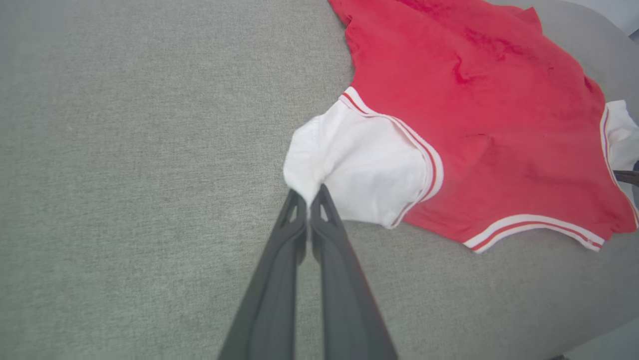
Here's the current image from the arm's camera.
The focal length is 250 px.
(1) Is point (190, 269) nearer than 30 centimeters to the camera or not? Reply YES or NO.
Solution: YES.
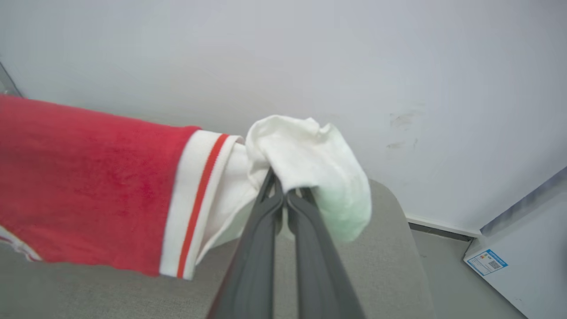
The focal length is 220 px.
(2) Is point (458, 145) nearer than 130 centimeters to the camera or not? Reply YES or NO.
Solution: YES.
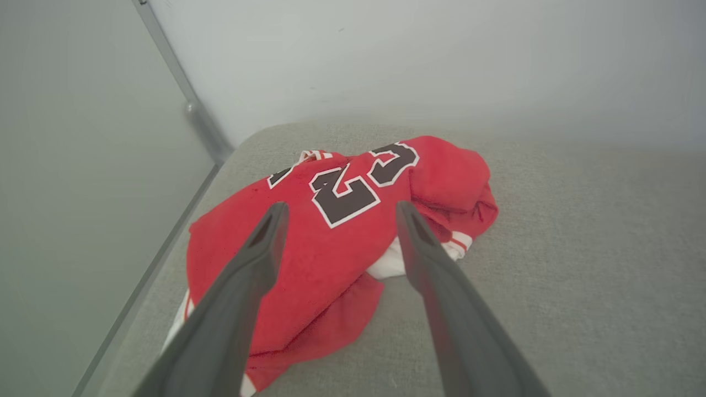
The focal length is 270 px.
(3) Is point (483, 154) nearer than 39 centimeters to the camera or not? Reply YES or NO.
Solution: YES.
